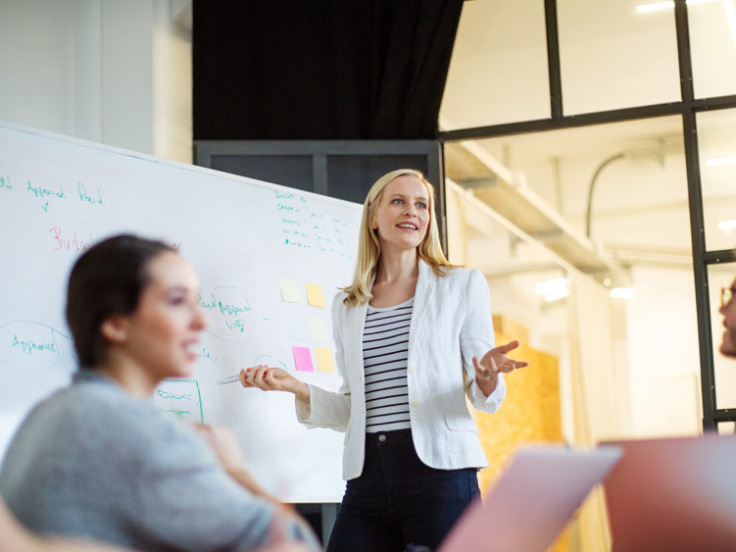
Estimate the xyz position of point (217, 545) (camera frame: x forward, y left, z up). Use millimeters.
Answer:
(967, 156, -279)

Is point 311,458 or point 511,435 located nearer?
point 311,458

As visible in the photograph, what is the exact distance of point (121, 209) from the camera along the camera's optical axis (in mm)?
2926

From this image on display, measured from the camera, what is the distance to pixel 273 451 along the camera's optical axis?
3.15 metres

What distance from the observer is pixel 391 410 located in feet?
8.16

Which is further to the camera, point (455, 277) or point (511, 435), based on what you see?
point (511, 435)

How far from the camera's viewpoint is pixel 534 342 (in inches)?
280

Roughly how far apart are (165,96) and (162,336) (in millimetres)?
3009

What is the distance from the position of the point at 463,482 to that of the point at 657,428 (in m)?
5.23

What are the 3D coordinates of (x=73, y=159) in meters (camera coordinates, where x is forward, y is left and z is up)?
(2.82, 0.89, 0.35)

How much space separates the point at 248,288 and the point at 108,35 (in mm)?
1429

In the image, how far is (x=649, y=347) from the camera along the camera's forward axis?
735 cm

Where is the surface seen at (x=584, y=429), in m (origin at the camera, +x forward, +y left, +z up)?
(6.49, -1.51, -1.07)

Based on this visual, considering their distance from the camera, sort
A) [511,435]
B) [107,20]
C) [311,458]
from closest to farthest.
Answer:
[311,458]
[107,20]
[511,435]

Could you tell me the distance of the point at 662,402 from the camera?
280 inches

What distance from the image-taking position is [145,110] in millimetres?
3830

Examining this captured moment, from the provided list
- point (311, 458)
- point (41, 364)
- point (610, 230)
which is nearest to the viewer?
point (41, 364)

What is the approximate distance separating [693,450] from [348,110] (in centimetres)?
321

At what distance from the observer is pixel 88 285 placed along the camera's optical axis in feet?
3.59

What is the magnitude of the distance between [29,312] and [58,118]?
4.34 ft

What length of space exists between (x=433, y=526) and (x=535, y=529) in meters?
1.17

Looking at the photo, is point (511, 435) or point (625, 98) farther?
point (511, 435)

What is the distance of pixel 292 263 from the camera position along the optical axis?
3.39 m
